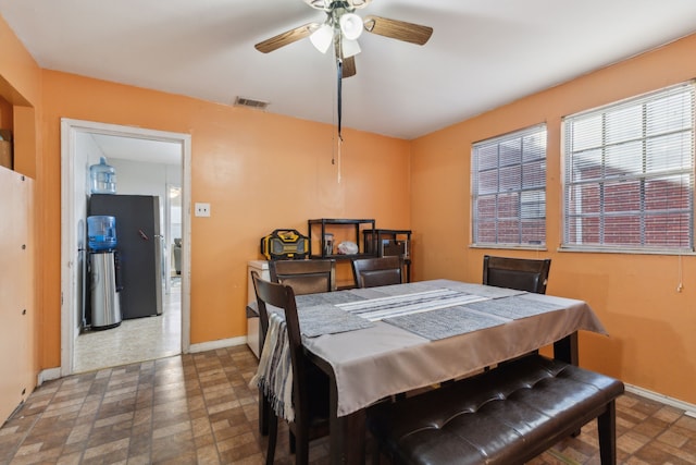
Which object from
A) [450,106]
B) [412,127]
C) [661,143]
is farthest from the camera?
[412,127]

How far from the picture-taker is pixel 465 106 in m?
3.17

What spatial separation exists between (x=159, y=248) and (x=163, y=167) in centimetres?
192

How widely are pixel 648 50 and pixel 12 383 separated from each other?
4.74 metres

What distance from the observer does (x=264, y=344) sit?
1471 mm

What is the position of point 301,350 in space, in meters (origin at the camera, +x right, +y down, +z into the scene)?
(-0.18, 0.45, 1.19)

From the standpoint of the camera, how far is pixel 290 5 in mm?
1789

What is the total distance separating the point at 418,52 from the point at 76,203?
3670 millimetres

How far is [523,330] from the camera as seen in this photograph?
1.44 meters

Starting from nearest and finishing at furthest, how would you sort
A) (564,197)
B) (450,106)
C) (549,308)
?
(549,308)
(564,197)
(450,106)

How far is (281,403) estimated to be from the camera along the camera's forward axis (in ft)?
4.19

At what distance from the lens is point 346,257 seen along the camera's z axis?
11.6 feet

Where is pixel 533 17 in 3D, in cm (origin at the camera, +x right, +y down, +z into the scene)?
(111, -129, 187)

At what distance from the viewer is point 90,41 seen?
6.89 feet

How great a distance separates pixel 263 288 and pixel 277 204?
87.4 inches

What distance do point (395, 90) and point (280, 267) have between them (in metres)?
1.93

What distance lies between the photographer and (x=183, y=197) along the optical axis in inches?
116

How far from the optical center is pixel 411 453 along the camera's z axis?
3.26 ft

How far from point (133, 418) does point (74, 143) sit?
2.21 meters

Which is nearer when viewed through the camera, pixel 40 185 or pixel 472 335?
pixel 472 335

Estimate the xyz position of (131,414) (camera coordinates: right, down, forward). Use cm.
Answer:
(-138, 116, 199)

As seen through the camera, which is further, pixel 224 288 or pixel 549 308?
pixel 224 288

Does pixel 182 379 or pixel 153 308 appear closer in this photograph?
pixel 182 379
